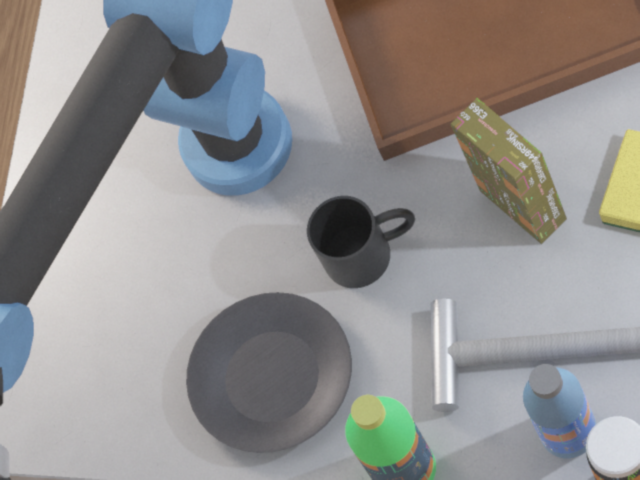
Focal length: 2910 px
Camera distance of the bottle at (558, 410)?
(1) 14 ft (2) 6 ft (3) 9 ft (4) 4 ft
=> 3
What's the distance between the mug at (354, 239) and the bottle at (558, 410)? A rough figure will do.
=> 1 ft
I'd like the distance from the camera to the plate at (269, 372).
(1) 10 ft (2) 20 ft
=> 1
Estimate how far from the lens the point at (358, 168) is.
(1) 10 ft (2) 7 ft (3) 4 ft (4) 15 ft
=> 1
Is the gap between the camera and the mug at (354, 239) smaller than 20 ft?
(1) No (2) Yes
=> 2
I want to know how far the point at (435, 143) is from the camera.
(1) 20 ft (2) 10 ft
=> 2
